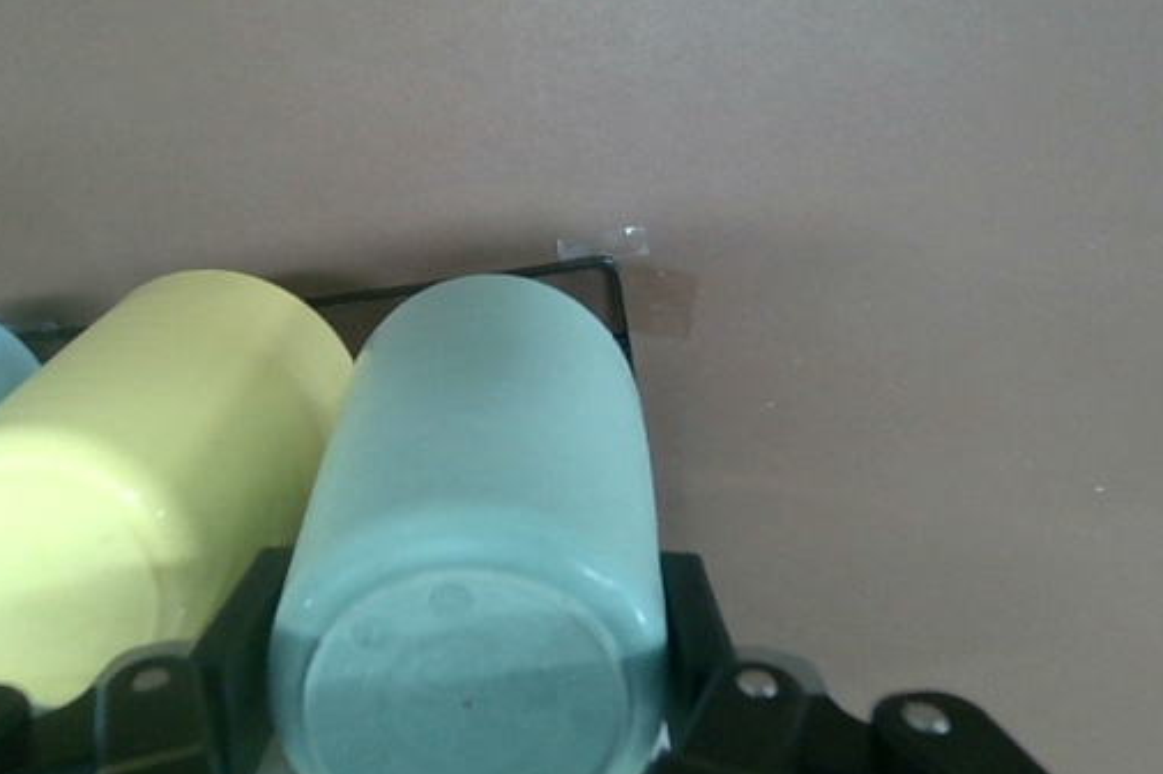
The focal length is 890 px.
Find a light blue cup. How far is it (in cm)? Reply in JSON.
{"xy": [470, 646], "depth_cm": 11.5}
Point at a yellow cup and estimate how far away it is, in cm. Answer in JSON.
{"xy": [95, 519], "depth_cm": 14.9}
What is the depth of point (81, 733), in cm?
11.0
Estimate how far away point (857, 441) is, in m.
0.315
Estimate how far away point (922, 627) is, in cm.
32.5
